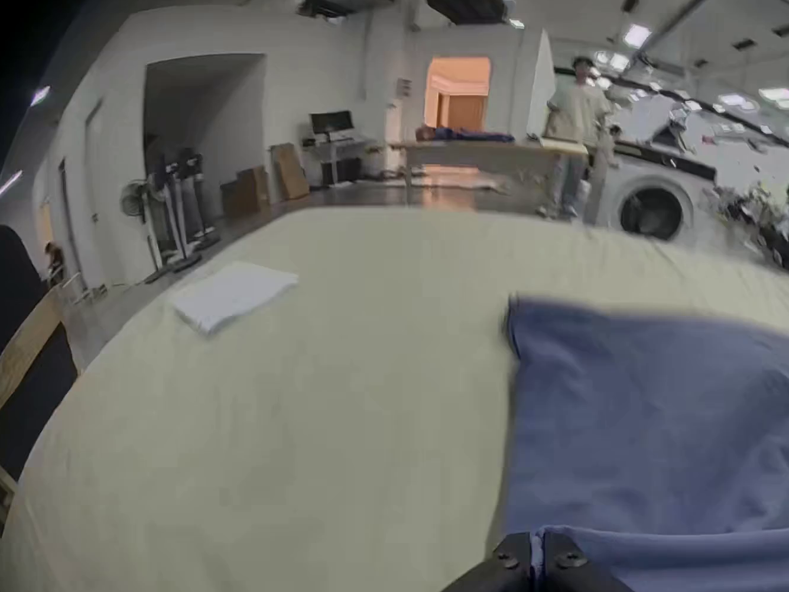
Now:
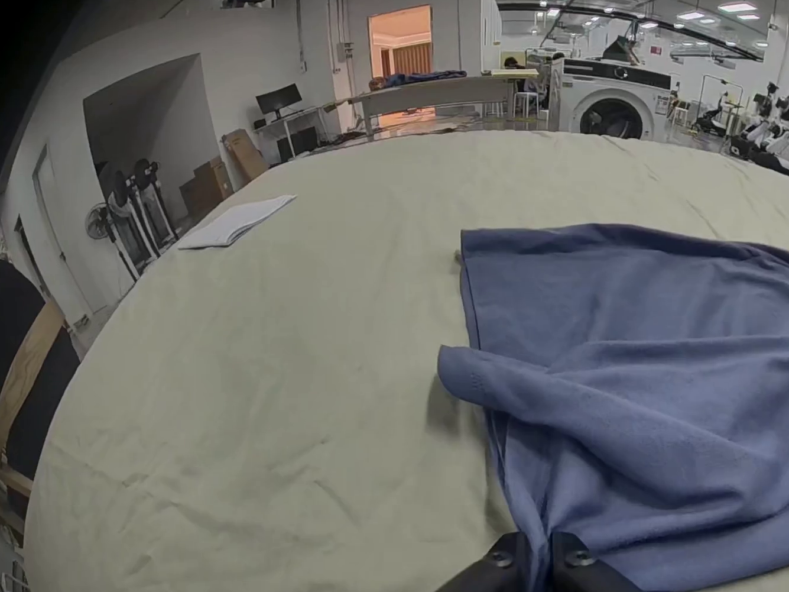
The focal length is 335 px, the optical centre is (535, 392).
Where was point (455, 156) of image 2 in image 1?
[490, 255]
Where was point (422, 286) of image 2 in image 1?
[426, 536]
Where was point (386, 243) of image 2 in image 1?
[384, 422]
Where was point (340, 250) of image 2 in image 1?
[325, 413]
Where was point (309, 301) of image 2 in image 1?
[278, 508]
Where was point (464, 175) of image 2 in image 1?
[498, 296]
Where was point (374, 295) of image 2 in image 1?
[361, 534]
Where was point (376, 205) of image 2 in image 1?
[382, 329]
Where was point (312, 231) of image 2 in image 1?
[300, 354]
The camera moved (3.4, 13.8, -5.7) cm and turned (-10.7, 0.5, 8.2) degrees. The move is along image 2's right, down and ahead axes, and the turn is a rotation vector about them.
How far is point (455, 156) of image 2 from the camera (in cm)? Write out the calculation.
Same point in image 1: (490, 255)
Lens distortion: too large to triangulate
Depth by eye ≈ 49.4 cm
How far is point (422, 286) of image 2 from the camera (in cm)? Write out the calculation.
Same point in image 1: (426, 536)
Lens distortion: too large to triangulate
Depth by eye ≈ 24.3 cm
